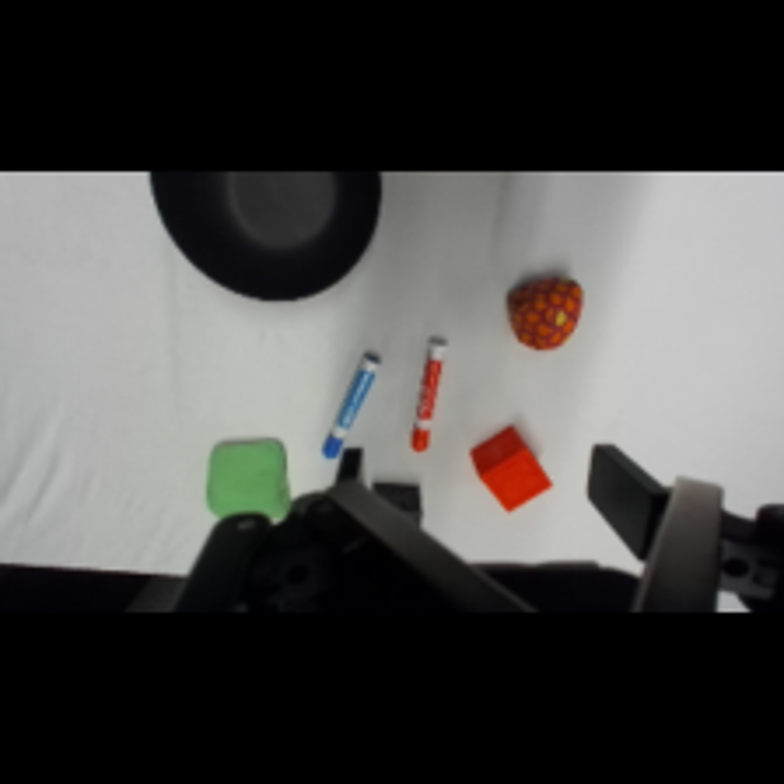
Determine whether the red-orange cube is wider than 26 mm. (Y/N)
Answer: Y
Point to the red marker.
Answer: (428, 393)
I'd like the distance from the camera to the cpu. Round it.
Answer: not visible
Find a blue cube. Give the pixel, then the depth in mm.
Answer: not in view
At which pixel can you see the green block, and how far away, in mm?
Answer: (246, 477), 453 mm
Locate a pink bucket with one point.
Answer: no pink bucket in this image
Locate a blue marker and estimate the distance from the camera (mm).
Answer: (351, 404), 438 mm
